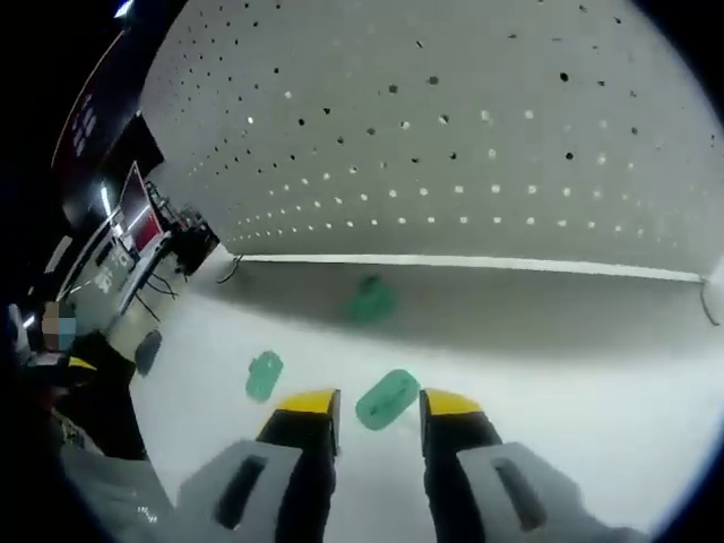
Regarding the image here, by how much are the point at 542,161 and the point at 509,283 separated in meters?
0.100

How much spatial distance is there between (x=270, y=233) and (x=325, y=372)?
0.622 ft

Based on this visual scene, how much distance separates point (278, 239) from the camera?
0.920ft

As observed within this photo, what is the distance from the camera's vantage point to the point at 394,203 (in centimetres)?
18.0

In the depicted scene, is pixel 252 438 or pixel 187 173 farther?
pixel 187 173

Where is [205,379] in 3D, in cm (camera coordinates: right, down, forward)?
(-20.3, 12.0, 21.1)

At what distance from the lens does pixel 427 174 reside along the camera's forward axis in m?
0.151

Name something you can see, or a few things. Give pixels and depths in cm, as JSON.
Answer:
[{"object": "green hook plate", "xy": [387, 398], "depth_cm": 14.1}]

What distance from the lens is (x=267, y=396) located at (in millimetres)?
173

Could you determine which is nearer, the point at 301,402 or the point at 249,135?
the point at 301,402

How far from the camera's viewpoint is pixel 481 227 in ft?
0.546

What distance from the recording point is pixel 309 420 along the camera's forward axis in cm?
7.4

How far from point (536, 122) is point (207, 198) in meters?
0.383

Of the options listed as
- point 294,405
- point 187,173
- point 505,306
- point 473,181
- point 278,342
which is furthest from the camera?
point 187,173

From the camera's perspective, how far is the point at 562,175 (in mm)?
107

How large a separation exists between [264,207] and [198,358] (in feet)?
0.711

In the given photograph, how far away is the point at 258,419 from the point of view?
15.9 centimetres

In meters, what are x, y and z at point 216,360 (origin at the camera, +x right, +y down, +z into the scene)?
(-0.190, 0.098, 0.226)
